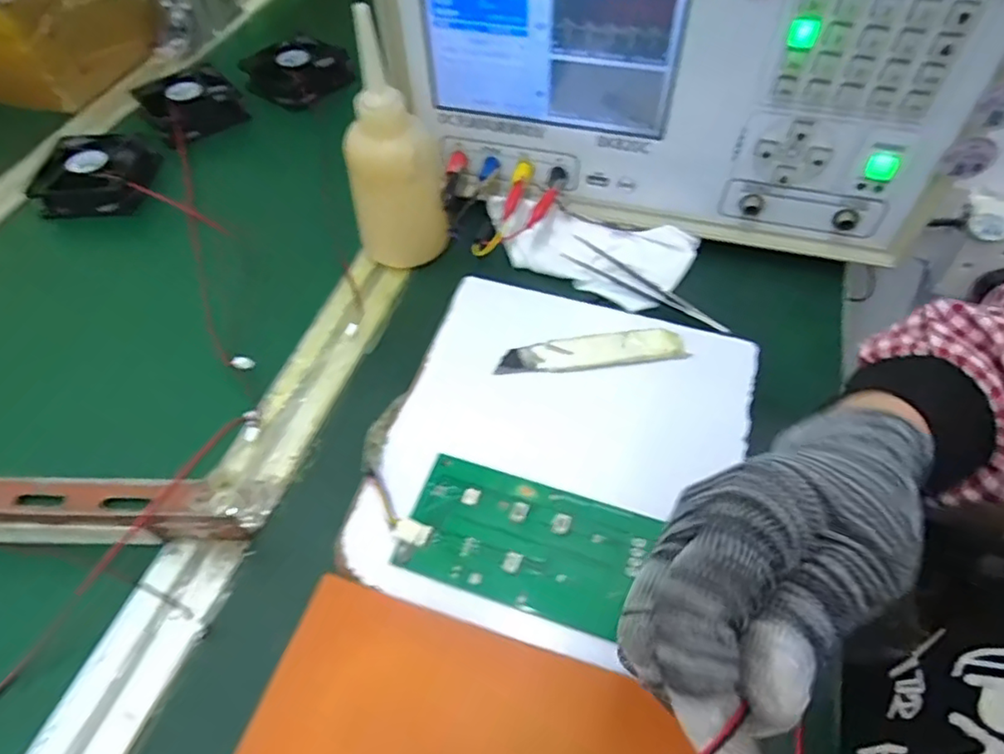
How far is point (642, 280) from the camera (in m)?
0.409
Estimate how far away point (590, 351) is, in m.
0.372
